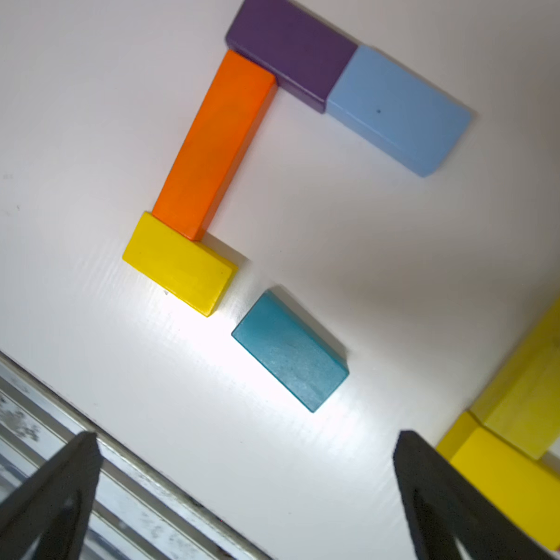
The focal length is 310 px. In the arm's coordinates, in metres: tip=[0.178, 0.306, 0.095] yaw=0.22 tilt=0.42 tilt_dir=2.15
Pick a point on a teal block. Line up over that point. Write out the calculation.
Teal block: pixel (290, 351)
Spot straight below the gripper: (263, 367)
Error right in the image ≈ 0.013 m
Error up in the image ≈ 0.008 m
Image right, in the arm's axes = (cos(yaw), sin(yaw)) = (cos(0.22), sin(0.22)) = (0.976, 0.218)
Image up, in the arm's axes = (-sin(yaw), cos(yaw)) = (-0.218, 0.976)
Move = error right × image right + error up × image up = 0.013 × (0.976, 0.218) + 0.008 × (-0.218, 0.976) = (0.011, 0.011) m
Target = tip + move = (0.178, 0.306) + (0.011, 0.011) = (0.189, 0.317) m
Length of the move = √(0.011² + 0.011²) = 0.016 m
Lined up before moving (within 0.02 m)? 0.016 < 0.02, so yes
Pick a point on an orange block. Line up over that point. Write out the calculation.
Orange block: pixel (213, 145)
Spot straight below the gripper: (263, 367)
Error right in the image ≈ -0.028 m
Error up in the image ≈ 0.111 m
Image right, in the arm's axes = (cos(yaw), sin(yaw)) = (cos(0.22), sin(0.22)) = (0.976, 0.218)
Image up, in the arm's axes = (-sin(yaw), cos(yaw)) = (-0.218, 0.976)
Move = error right × image right + error up × image up = -0.028 × (0.976, 0.218) + 0.111 × (-0.218, 0.976) = (-0.052, 0.102) m
Target = tip + move = (0.178, 0.306) + (-0.052, 0.102) = (0.126, 0.408) m
Length of the move = √((-0.052)² + 0.102²) = 0.114 m
Lined up before moving (within 0.02 m)? 0.114 ≥ 0.02, so no
